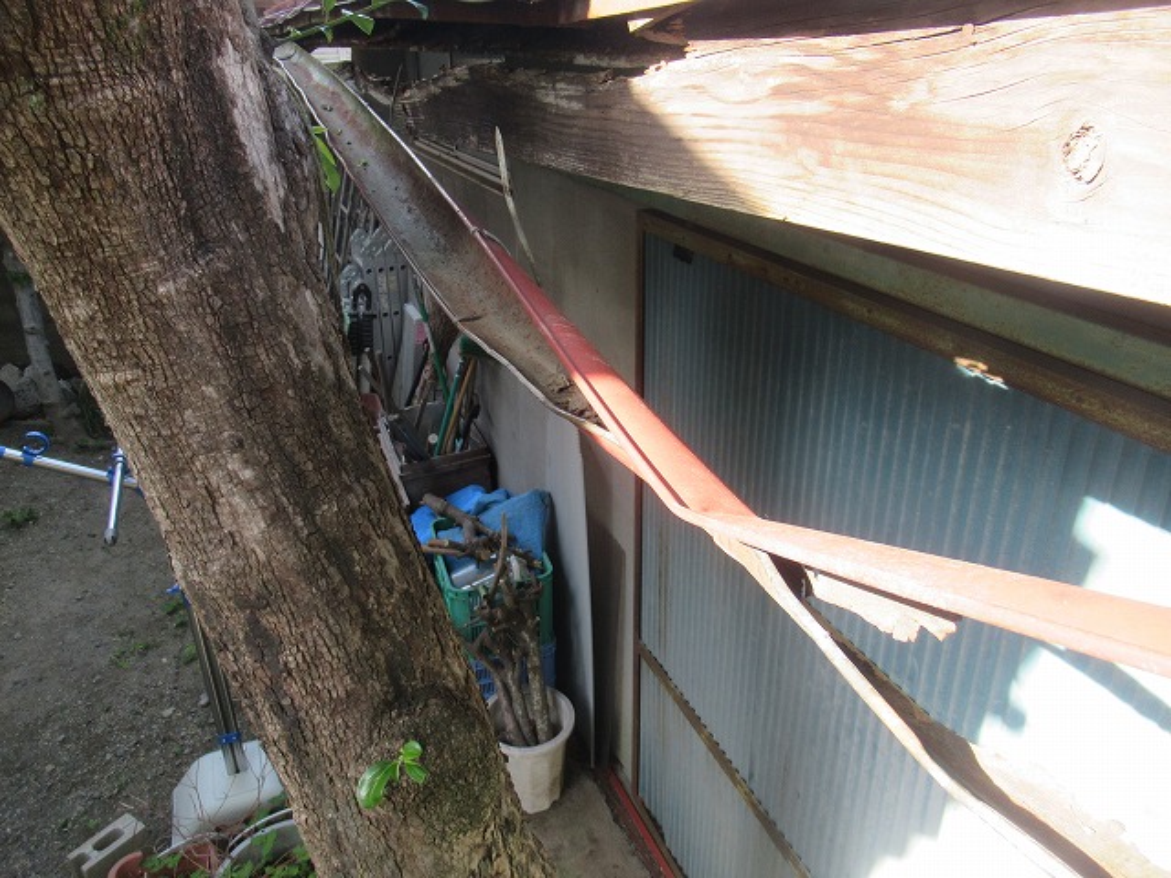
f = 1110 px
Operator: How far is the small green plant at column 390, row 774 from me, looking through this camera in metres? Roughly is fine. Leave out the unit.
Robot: 1.4
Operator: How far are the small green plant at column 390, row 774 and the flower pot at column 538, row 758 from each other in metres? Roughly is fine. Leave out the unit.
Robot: 1.3
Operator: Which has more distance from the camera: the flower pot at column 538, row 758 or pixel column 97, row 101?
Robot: flower pot at column 538, row 758
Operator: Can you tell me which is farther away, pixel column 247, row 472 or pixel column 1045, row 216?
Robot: pixel column 247, row 472
